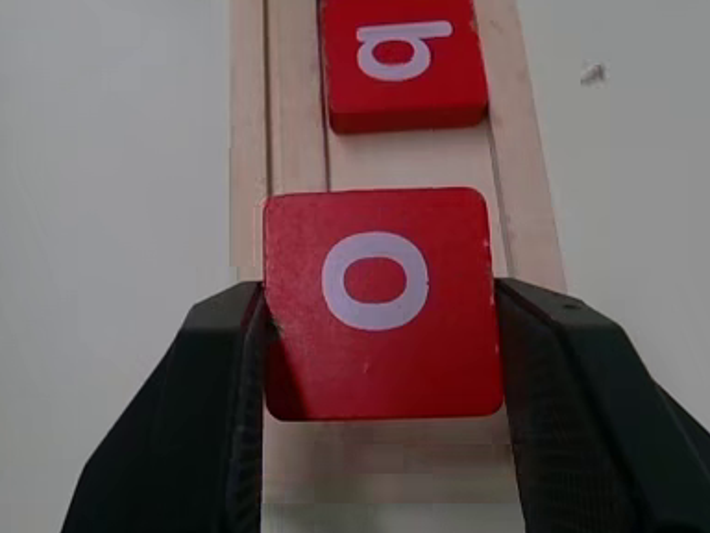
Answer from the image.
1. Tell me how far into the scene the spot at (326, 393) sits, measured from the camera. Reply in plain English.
Estimated at 9.6 cm.
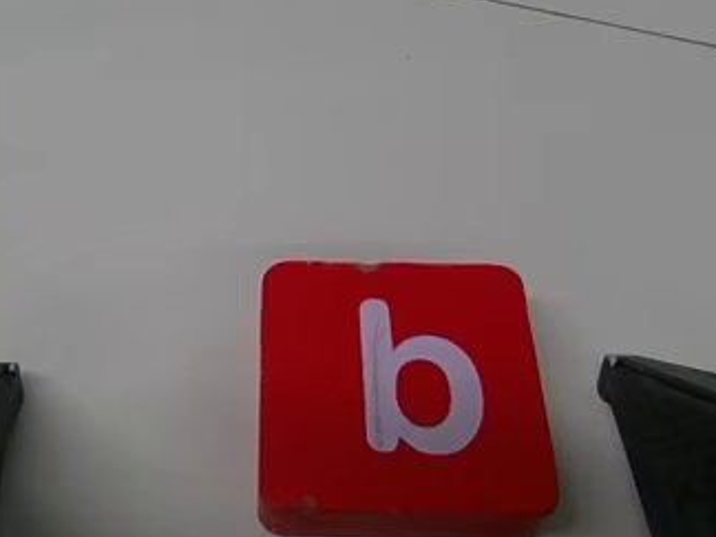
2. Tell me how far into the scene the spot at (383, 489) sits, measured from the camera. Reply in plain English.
Estimated at 9.1 cm.
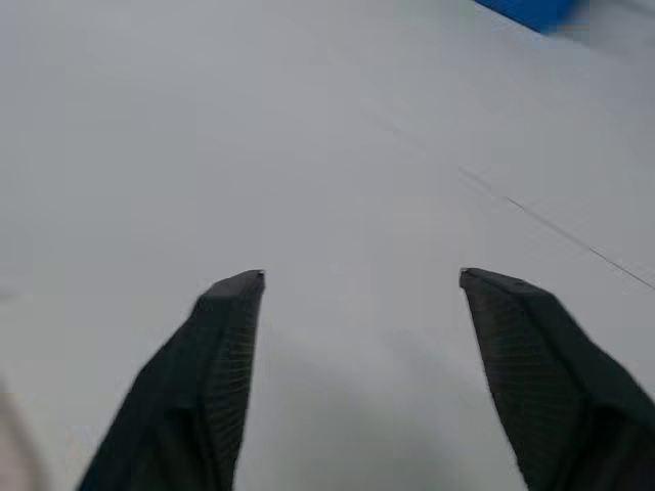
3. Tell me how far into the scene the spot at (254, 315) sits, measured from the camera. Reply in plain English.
Estimated at 8.8 cm.
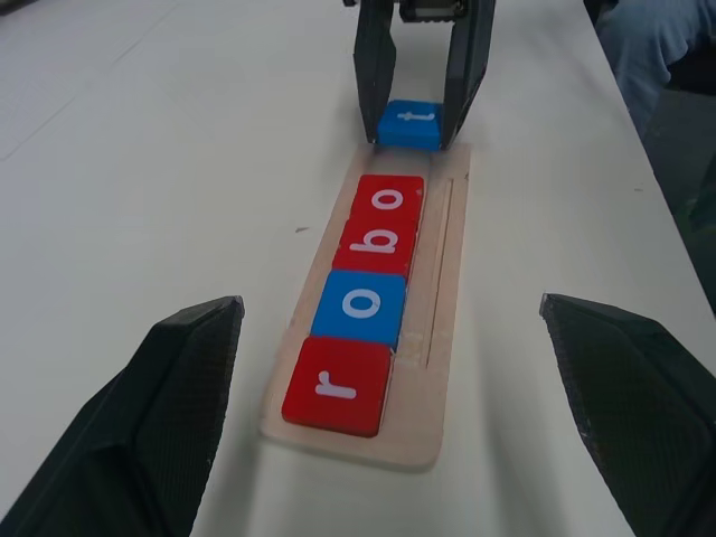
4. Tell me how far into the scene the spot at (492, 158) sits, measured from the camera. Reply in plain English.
Estimated at 22.4 cm.
